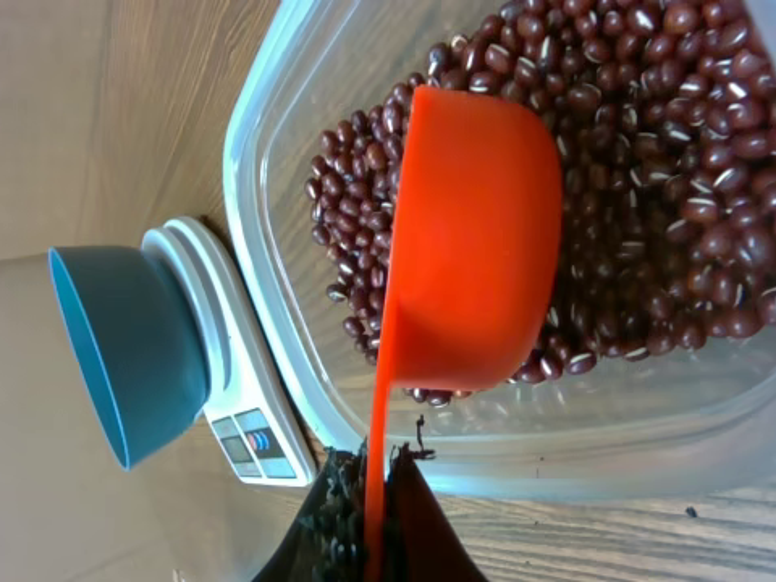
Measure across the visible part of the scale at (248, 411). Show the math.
Real size: about 21.0 cm
Opposite edges: (173, 221), (277, 484)
Apparent size = sqrt((277 - 173)^2 + (484 - 221)^2) = 283 px
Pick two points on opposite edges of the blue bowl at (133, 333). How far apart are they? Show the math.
Real size: about 13.9 cm
Opposite edges: (102, 246), (171, 440)
Apparent size = sqrt((171 - 102)^2 + (440 - 246)^2) = 206 px
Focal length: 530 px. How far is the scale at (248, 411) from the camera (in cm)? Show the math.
Distance = focal length * real size / apparent size = 530 * 21.0 / 283 = 39.3 cm
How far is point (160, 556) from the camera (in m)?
1.081
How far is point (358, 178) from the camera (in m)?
0.161
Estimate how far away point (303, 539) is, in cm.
6.4
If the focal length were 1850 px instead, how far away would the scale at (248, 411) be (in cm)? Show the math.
Distance = focal length * real size / apparent size = 1850 * 21.0 / 283 = 137.3 cm
